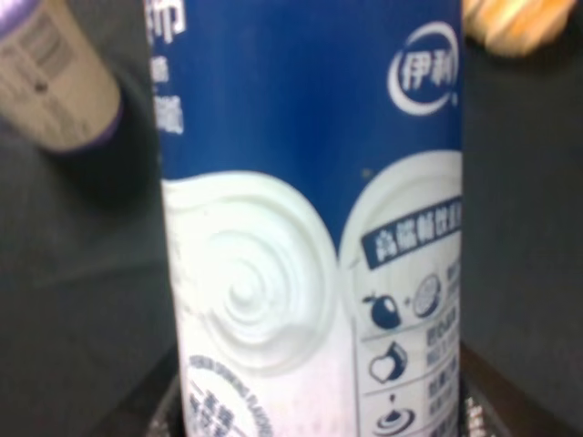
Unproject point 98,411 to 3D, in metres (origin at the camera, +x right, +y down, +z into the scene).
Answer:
(-0.097, 0.097, 0.284)

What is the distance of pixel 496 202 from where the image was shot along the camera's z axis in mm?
306

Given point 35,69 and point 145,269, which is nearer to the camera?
point 35,69

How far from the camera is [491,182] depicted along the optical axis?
311mm

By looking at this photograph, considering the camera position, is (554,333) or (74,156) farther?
(74,156)

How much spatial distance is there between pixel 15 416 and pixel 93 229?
0.107m

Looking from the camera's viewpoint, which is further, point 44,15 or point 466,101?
point 466,101

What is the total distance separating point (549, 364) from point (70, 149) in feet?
0.965

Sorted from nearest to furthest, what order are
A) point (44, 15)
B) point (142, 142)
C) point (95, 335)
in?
point (44, 15) < point (95, 335) < point (142, 142)

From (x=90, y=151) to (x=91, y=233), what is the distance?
2.19 inches

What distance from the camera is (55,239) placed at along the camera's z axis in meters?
0.324

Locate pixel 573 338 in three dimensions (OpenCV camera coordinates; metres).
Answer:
(0.141, 0.057, 0.275)

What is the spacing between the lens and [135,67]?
367mm

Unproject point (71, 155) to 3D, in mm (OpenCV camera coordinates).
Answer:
(-135, -42, 345)

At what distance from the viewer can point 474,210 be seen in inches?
12.02

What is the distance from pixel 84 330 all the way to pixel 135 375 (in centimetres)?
3.9

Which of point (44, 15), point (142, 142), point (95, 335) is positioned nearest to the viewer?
point (44, 15)

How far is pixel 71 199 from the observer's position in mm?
333

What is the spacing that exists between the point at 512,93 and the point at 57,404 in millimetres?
310

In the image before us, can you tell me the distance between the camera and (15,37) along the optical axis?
10.02 inches

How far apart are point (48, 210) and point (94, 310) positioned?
72mm

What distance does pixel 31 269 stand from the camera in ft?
1.043

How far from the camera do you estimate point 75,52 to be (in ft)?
0.952
